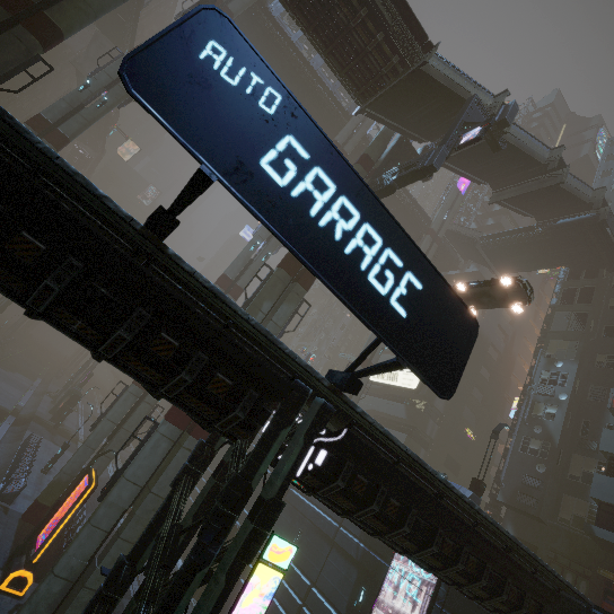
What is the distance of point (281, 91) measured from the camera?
5520 millimetres

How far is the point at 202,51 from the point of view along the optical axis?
488 centimetres

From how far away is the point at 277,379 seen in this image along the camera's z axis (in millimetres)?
7720

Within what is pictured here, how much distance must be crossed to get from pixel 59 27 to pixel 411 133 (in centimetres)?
1945

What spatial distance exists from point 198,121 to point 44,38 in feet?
51.0

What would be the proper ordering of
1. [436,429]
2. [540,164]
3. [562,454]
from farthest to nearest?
[436,429], [562,454], [540,164]

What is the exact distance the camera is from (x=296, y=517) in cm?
2512

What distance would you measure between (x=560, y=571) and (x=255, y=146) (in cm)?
3171

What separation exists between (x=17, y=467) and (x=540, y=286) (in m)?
62.2

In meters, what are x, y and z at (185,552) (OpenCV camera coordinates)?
(-9.96, 20.15, 31.46)

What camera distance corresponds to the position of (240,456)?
864 cm

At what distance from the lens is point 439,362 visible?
283 inches

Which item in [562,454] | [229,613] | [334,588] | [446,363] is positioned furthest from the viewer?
[562,454]

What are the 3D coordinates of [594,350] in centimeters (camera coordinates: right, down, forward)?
(2433, 360, 3013)

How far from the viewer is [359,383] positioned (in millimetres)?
7271

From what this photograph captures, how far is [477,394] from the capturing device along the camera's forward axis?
147 ft

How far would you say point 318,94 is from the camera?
36.5 meters

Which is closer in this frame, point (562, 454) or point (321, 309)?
point (562, 454)

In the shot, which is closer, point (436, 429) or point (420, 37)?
point (420, 37)

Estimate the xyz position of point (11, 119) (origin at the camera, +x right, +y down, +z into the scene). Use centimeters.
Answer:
(-404, -259, 493)

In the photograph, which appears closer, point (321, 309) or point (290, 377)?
point (290, 377)

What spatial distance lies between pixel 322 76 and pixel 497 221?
3034 centimetres

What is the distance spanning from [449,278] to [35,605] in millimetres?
48586
